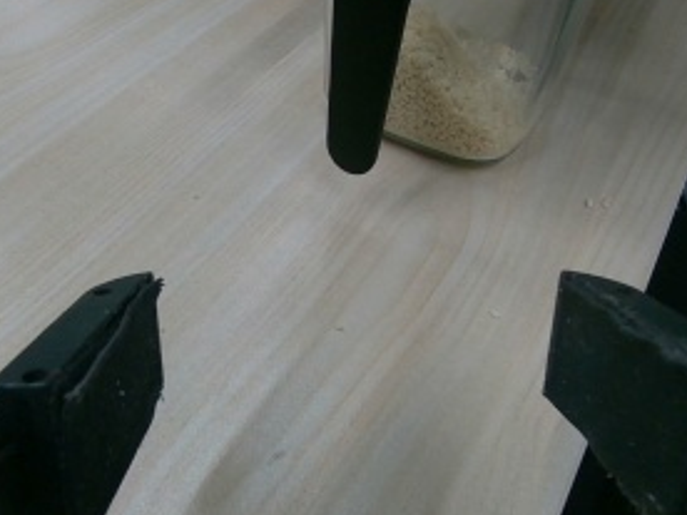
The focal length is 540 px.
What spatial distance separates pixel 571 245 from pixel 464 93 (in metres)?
0.056

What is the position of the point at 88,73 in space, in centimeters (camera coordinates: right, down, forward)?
(-10.4, -7.5, 21.3)

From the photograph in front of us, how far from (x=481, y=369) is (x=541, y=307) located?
1.08 inches

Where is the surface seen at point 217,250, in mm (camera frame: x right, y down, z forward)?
(-38, -2, 162)

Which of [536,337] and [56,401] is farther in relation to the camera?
[536,337]

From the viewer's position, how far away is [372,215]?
17.2cm

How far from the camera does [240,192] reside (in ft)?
0.577

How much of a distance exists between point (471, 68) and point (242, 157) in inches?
3.14

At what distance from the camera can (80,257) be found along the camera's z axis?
0.520 feet

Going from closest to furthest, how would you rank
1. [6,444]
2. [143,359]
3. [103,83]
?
[6,444]
[143,359]
[103,83]

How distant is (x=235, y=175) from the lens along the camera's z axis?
0.181 metres

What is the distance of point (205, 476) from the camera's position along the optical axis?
12.3cm

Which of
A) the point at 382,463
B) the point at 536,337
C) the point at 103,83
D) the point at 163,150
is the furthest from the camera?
the point at 103,83

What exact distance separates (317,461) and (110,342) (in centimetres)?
6.9

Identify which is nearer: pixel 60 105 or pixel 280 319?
pixel 280 319

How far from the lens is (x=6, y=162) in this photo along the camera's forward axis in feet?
0.595

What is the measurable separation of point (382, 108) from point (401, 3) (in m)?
0.027

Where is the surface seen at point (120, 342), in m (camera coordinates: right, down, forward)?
(-0.033, 0.012, 0.077)

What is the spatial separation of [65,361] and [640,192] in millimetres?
178

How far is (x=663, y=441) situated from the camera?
0.073 meters

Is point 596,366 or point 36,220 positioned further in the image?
point 36,220

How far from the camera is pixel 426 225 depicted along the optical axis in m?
0.170

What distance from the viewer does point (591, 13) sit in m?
0.245
